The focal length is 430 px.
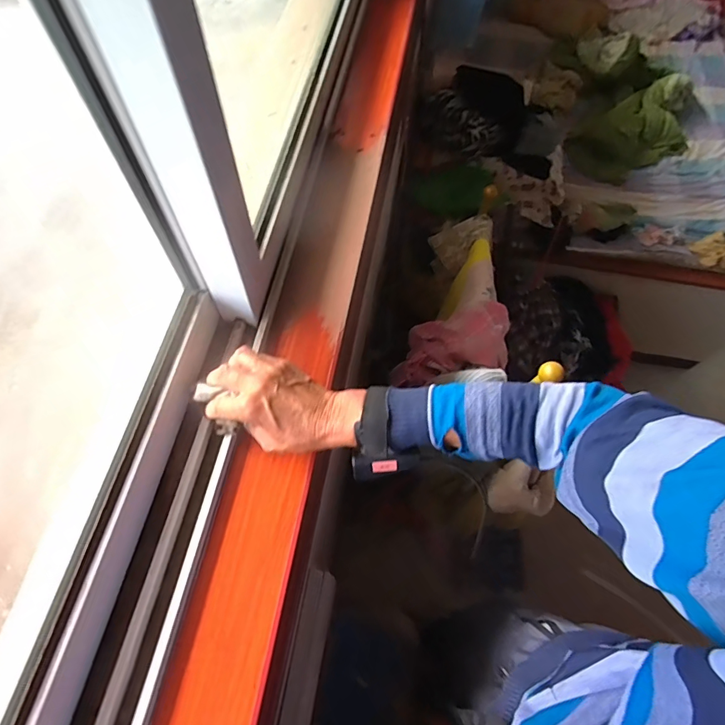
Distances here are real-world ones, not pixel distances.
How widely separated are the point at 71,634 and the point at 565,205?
2334 millimetres

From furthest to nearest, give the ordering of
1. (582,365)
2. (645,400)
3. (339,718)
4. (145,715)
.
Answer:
1. (582,365)
2. (339,718)
3. (145,715)
4. (645,400)

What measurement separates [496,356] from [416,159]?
1228 millimetres

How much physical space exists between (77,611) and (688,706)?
0.439 m

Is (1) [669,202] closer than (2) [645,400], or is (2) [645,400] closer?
(2) [645,400]

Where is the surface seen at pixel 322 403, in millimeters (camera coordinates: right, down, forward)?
(-39, 41, 418)

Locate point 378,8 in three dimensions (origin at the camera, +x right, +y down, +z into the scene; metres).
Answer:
(0.032, -0.717, 0.929)

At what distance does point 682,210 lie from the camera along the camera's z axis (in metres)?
2.266

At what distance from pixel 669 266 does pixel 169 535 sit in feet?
8.380

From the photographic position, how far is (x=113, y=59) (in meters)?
0.289

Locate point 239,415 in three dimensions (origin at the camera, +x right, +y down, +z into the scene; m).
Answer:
(-0.118, 0.052, 0.410)

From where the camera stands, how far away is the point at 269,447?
0.425m

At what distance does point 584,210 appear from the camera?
211.5 centimetres

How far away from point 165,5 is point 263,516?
1.371 ft

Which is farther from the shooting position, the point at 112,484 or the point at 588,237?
the point at 588,237

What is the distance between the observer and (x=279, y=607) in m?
0.410

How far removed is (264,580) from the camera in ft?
1.384

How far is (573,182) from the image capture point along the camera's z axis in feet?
6.730

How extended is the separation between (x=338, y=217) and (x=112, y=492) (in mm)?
474

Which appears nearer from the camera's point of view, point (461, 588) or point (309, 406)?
point (309, 406)

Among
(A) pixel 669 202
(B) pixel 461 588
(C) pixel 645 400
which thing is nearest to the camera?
(C) pixel 645 400

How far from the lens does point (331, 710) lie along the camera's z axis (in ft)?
3.144

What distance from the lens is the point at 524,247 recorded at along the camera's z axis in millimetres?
2058
